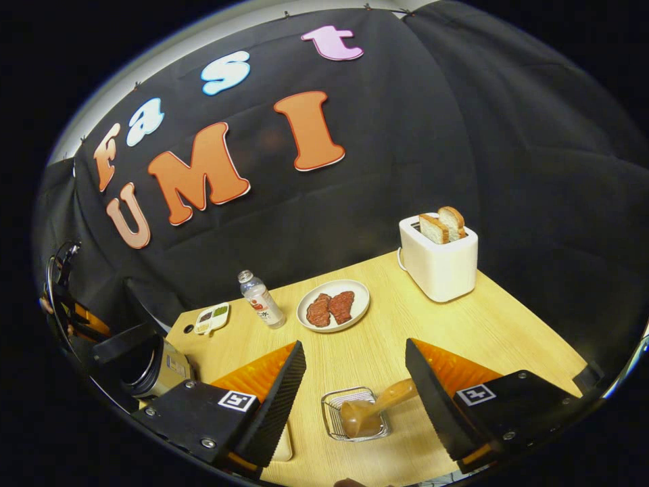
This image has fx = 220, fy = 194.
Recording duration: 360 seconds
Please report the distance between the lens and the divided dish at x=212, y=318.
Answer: Approx. 68.2 centimetres
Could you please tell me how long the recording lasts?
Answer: The recording lasts 360 seconds.
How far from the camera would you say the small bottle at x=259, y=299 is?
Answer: Approx. 51.0 centimetres
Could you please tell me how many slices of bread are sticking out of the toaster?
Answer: There are two slices of bread sticking out of the toaster.
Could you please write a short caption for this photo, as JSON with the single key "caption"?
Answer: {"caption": "A gripper reaches over a wooden table set with food, in front of a black curtain with colourful letters"}
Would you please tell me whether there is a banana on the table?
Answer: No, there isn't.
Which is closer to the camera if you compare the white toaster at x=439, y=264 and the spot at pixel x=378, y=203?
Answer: The white toaster at x=439, y=264
